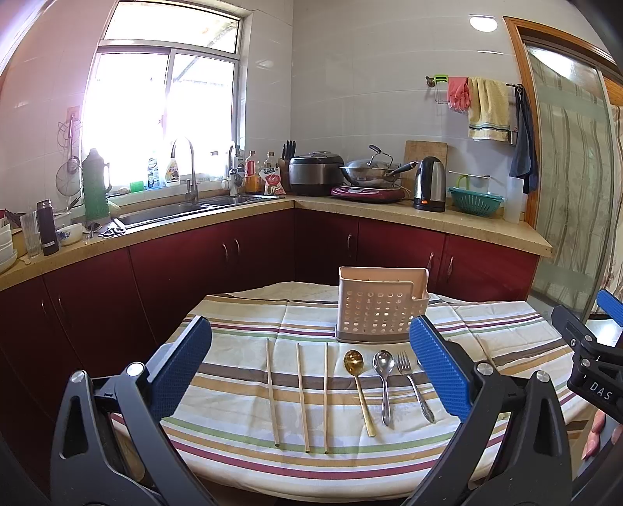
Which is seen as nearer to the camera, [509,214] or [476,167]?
[509,214]

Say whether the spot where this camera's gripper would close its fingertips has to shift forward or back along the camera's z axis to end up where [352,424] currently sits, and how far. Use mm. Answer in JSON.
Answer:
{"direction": "forward", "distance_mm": 155}

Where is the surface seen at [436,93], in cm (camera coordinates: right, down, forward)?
(73.2, -91.9, 103.6)

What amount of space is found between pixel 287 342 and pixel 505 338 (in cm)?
52.9

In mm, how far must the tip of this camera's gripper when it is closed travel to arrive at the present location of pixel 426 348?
65

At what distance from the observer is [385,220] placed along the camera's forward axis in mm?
896

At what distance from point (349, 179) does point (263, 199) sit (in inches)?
17.77

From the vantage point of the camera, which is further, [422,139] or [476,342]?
[422,139]

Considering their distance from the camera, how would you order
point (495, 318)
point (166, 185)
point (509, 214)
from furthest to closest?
point (166, 185)
point (509, 214)
point (495, 318)

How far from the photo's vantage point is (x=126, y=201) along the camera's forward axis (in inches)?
38.85

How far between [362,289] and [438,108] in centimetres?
127.7

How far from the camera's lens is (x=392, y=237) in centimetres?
89.3

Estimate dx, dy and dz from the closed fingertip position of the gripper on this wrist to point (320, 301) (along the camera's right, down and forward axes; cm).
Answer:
(2.6, 10.2, 51.2)

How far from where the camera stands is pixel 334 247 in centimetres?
109.5

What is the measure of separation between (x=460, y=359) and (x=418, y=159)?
1.400 metres

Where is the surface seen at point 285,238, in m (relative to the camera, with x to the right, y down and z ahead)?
(-0.128, -0.066, 1.177)

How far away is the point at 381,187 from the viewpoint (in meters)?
1.117

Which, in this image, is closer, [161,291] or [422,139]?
[161,291]

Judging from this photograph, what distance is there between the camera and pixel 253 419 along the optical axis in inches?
11.41

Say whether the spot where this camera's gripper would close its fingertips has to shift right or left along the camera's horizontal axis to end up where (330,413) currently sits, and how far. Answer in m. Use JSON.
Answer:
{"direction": "right", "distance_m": 0.030}

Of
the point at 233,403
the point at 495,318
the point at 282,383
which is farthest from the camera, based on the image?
the point at 495,318

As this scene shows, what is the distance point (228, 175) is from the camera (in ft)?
4.642

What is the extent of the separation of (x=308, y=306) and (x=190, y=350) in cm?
53.2

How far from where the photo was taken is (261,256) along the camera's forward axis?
42.32 inches

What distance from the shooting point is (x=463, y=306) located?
0.573 meters

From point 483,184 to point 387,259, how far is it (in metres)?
0.626

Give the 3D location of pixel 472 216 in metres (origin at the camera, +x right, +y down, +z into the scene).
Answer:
(0.698, -0.151, 0.866)
